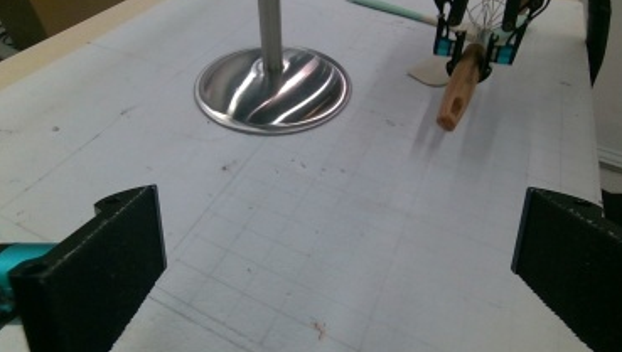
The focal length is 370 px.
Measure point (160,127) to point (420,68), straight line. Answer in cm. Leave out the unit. 25.9
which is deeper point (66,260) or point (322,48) point (322,48)
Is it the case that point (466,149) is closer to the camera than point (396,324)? No.
